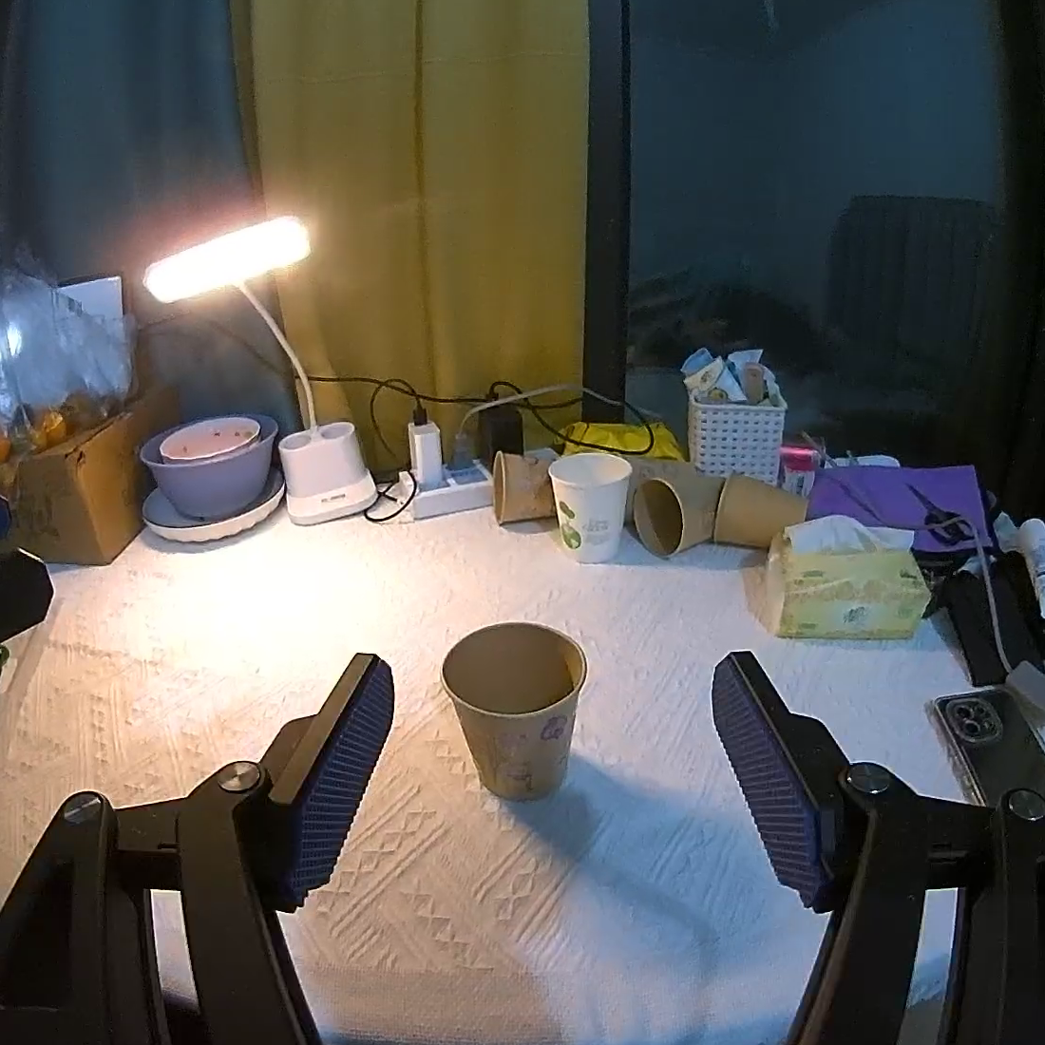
- When a scanner sweeps this picture from top to bottom, does it reach the desk lamp earlier than the tan paper cup at (515, 679)?
1) yes
2) no
- 1) yes
- If someone blew on the phone from the side facing the middle of the photo, which way would it drift in the image, left or right?
1) right
2) left
- 1) right
- Is a small rightward camera yaw a good way to centre the phone?
1) no
2) yes
- 2) yes
- To get the white cup at (589, 482) sharp after focusing on the phone, would the focus have to move farther out?
1) yes
2) no
- 1) yes
- Does moving the white cup at (589, 482) rightward, as the camera sees it, eat into the gap between it and the desk lamp?
1) yes
2) no
- 2) no
- Suppose a leash fixed at the camera lets a toy go as far as the white cup at (589, 482) at most. Could the toy get to the tan paper cup at (515, 679)?
1) yes
2) no
- 1) yes
